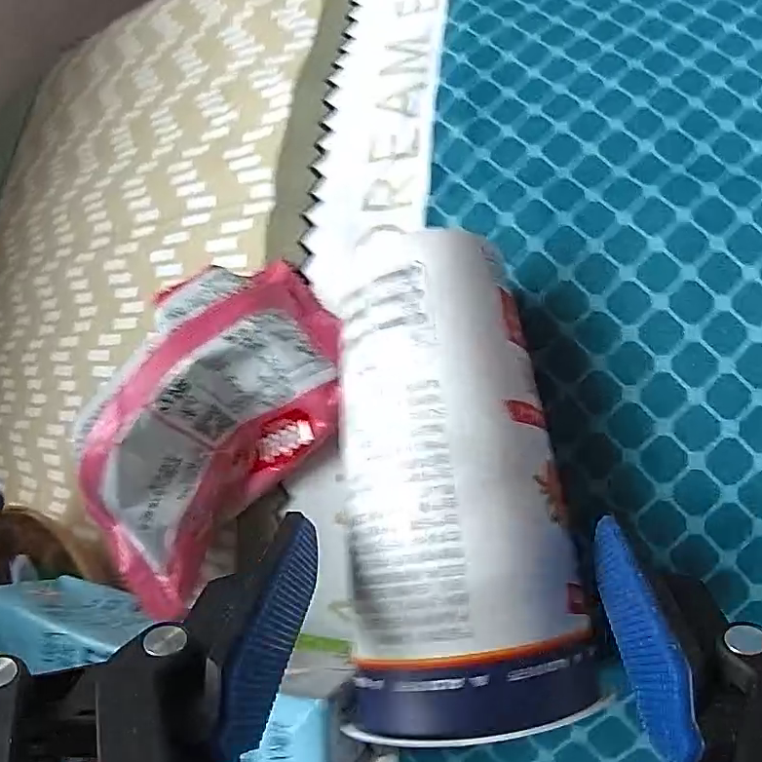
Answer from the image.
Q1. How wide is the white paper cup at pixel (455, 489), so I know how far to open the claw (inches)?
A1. About 1.7 in.

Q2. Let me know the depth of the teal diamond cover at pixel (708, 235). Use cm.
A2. About 14.7 cm.

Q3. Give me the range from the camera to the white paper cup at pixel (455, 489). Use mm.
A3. About 111 mm.

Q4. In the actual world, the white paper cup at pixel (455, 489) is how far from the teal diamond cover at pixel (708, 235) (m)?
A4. About 0.096 m.

